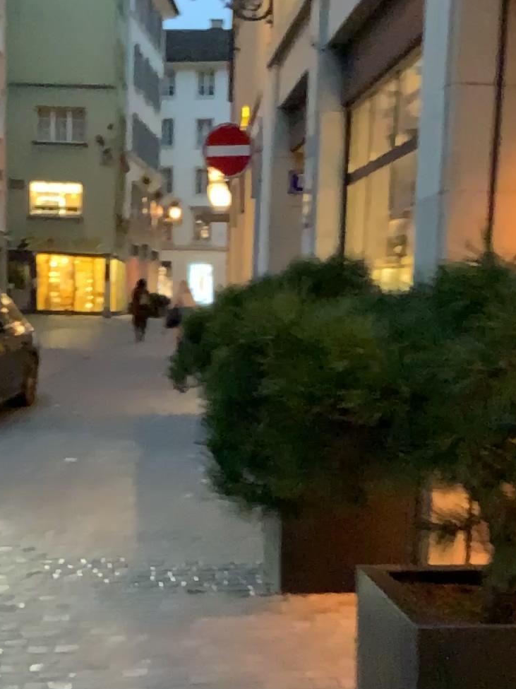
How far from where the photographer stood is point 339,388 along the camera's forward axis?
2304 mm

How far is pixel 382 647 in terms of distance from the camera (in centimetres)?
264

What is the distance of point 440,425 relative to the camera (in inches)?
88.9

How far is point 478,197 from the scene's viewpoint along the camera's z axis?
16.2 feet

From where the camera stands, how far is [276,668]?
3852 millimetres

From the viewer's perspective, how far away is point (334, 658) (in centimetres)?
399

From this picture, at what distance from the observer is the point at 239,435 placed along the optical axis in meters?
2.66

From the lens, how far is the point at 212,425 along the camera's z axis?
2745 mm
